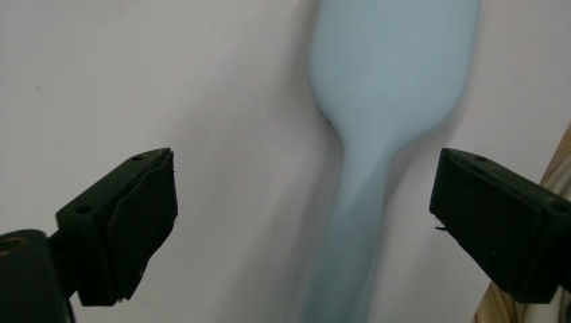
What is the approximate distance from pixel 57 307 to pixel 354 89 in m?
0.120

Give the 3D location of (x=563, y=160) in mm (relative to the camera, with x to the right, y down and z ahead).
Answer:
(149, 0, 156)

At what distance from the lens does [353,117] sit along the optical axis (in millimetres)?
129

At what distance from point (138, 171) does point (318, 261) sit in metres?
0.088

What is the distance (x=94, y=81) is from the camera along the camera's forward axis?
0.174 metres

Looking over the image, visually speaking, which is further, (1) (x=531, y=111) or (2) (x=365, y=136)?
(1) (x=531, y=111)

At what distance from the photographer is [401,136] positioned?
128mm

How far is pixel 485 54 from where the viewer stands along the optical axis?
0.167 m

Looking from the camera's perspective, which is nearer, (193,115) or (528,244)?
(528,244)

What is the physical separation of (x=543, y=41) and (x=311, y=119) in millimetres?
141

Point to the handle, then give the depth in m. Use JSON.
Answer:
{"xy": [349, 236], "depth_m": 0.128}

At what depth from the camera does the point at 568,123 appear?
0.159 meters

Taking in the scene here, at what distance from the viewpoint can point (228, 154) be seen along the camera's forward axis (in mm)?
162

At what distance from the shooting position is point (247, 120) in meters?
0.166

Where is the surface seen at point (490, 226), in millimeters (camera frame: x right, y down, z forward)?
(52, 17, 74)

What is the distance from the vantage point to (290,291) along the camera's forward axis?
0.148 m

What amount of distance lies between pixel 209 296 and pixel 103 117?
11.8 centimetres

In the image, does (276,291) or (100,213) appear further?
(276,291)
